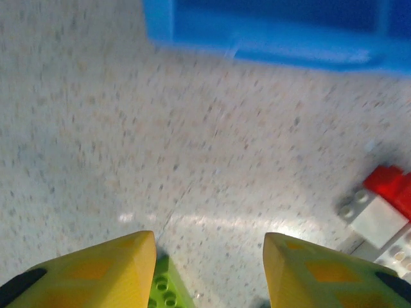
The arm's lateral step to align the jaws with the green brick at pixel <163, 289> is 3 centimetres to the left.
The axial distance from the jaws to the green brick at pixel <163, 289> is 5 centimetres.
